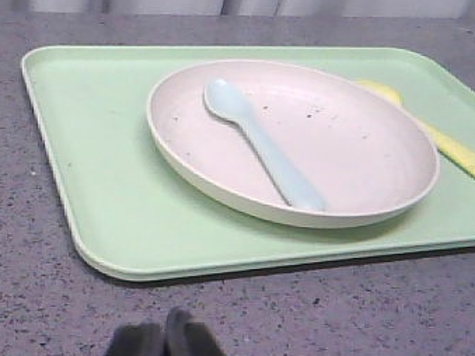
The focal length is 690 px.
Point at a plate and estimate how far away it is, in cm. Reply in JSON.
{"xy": [363, 150], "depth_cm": 50.1}
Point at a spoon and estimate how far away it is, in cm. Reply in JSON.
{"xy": [223, 100], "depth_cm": 51.6}
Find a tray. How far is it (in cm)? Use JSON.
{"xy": [142, 226], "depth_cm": 40.3}
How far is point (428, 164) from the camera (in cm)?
45.8
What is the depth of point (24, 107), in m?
0.50
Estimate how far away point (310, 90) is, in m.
0.54
